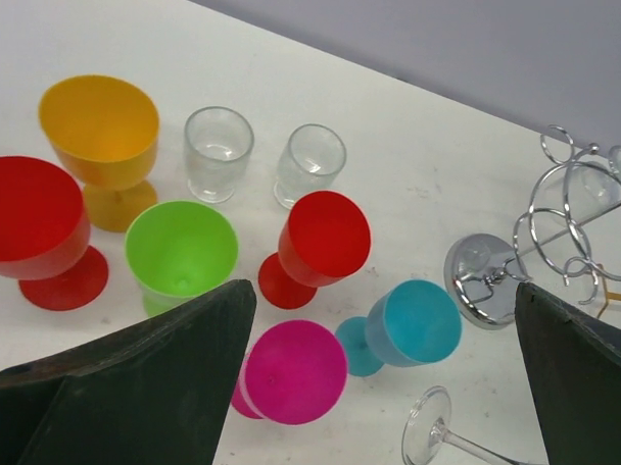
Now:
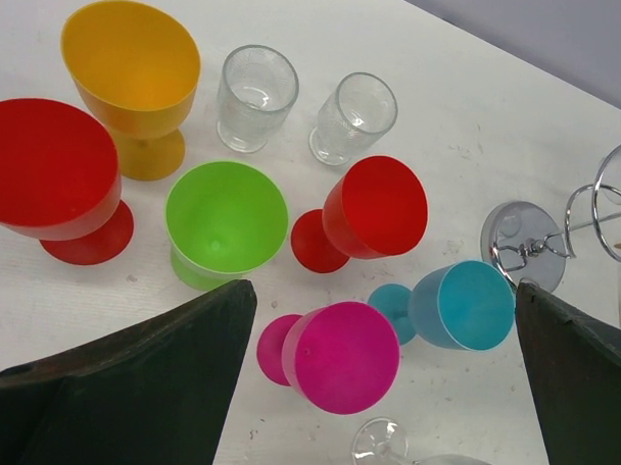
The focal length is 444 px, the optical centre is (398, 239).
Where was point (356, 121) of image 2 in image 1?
[314, 168]
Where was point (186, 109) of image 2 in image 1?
[149, 161]
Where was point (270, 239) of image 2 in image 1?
[225, 268]
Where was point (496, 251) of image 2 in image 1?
[461, 282]
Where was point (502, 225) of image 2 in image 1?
[464, 257]
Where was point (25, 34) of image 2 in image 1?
[16, 113]
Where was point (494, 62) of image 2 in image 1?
[447, 111]
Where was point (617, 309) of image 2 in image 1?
hidden
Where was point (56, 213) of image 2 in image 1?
[27, 250]
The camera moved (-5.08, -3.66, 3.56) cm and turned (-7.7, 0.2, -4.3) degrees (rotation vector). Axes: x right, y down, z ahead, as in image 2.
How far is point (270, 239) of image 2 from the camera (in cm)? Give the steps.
Same point in image 1: (225, 268)
Lens distortion: small
With the camera's turn undone = (225, 268) rotated by (7.7, -0.2, 4.3) degrees = (223, 195)
Shift in x = 223 - 270 = -47 px
Pixels from centre = 223 - 398 = -175 px
Depth = (focal length · move right - pixels from centre · move ahead) / shift = (444 · (-5.08) - (-175) · 3.56) / (-47) = (-2255.52 - (-623)) / (-47) = -1632.52 / (-47) = 34.7 cm
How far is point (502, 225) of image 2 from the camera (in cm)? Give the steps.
Same point in image 1: (464, 257)
Lens distortion: small
With the camera's turn undone = (464, 257) rotated by (7.7, -0.2, 4.3) degrees = (463, 202)
Shift in x = 463 - 502 = -39 px
Pixels from centre = 463 - 398 = 65 px
Depth = (focal length · move right - pixels from centre · move ahead) / shift = (444 · (-5.08) - 65 · 3.56) / (-39) = (-2255.52 - 231.4) / (-39) = -2486.92 / (-39) = 63.8 cm
